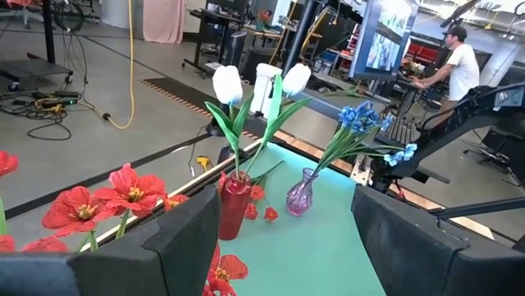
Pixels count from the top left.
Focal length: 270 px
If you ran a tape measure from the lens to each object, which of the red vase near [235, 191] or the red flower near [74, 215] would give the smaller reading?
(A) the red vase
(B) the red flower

B

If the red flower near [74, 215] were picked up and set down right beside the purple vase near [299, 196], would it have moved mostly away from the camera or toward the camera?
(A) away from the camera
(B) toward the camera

A

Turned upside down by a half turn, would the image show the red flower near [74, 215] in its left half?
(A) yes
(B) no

B

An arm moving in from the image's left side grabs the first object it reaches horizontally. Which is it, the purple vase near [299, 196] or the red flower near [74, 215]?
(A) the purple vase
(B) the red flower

B

